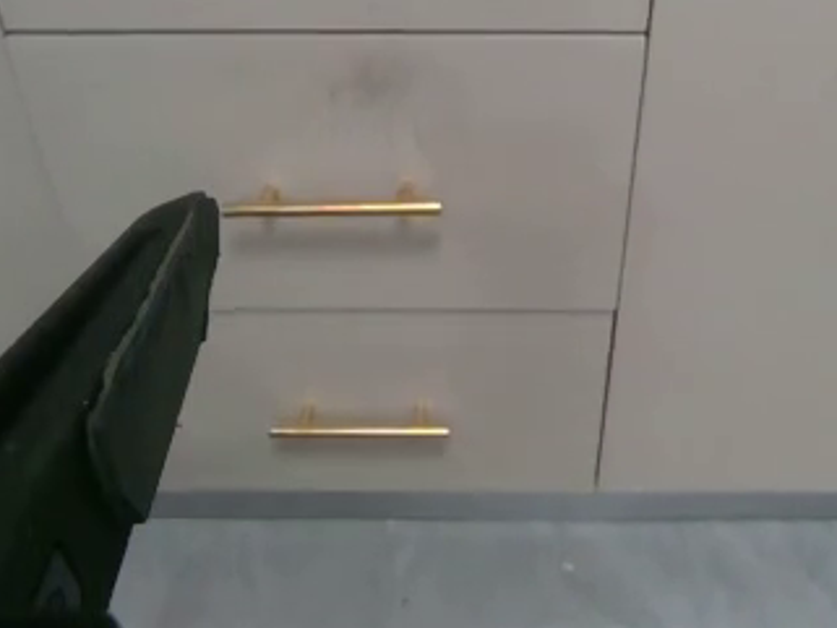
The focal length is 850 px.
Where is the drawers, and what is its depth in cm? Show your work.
Position in the image: (303, 108)
Opposite edges: (45, 174), (627, 174)
Size in the image = 627 - 45 = 582 px
Actual size ≈ 40.0 cm
Distance from the camera = focal length × actual size / size in the image = 850 × 40.0 / 582 = 58.4 cm
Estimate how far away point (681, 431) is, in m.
0.72
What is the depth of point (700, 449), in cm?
73.9
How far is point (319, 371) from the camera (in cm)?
68.9
